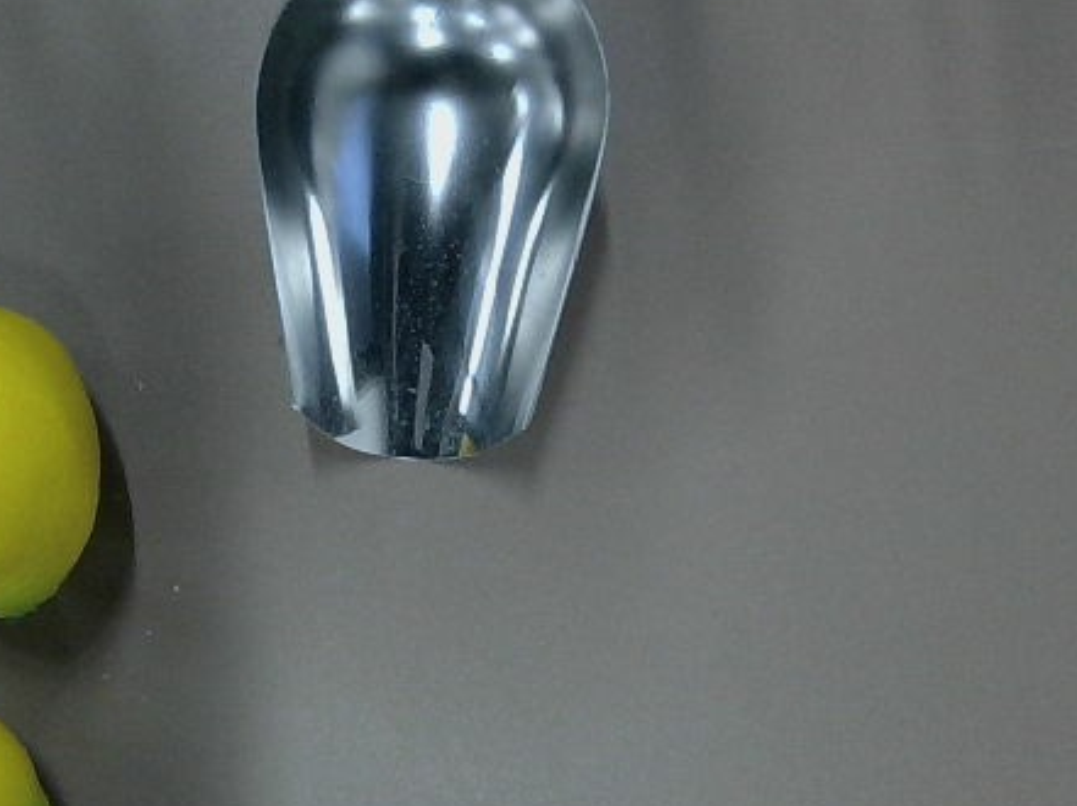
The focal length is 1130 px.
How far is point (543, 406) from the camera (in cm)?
35.3
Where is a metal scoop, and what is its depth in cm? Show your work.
Position in the image: (431, 206)
Opposite edges: (260, 162), (601, 162)
Apparent size = 601 − 260 = 341 px
Physical size ≈ 9.7 cm
Distance from the camera = focal length × physical size ÷ apparent size = 1130 × 9.7 ÷ 341 = 32.1 cm
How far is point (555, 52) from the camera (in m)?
0.311
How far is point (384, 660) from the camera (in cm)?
35.6
